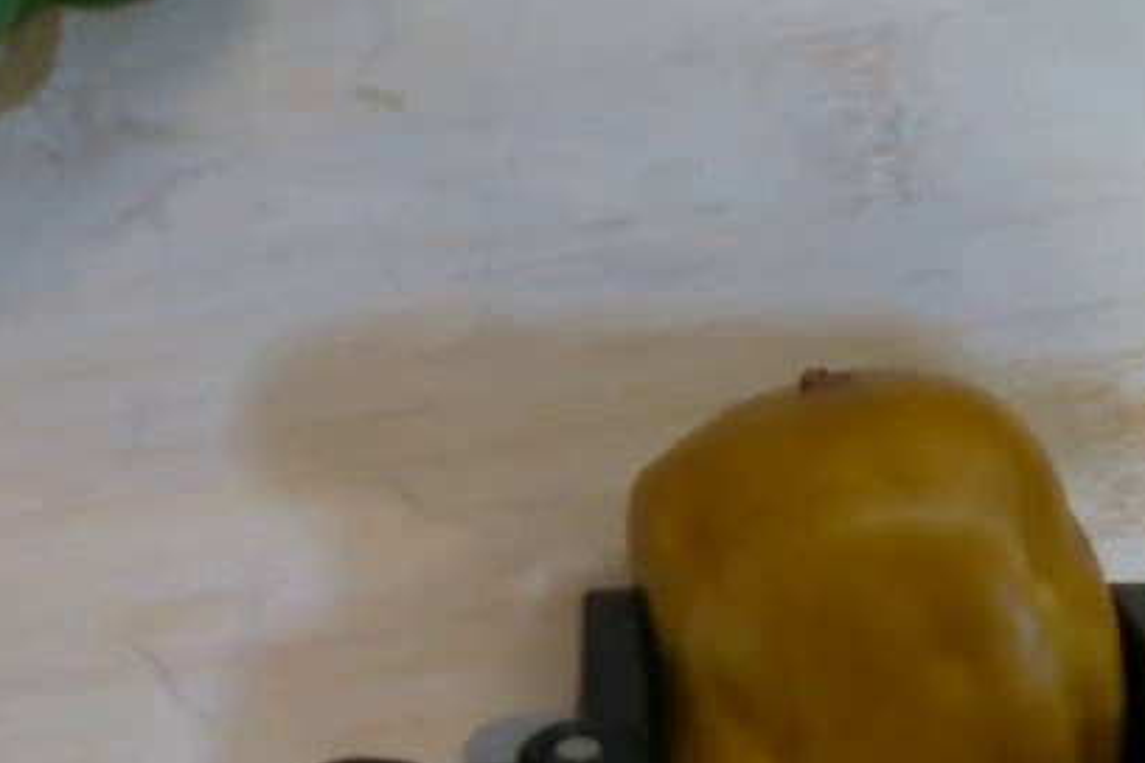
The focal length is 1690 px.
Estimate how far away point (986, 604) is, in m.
0.154
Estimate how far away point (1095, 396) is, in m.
0.211
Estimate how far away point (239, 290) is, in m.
0.221
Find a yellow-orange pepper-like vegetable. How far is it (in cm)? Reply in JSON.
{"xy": [888, 652], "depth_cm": 15.5}
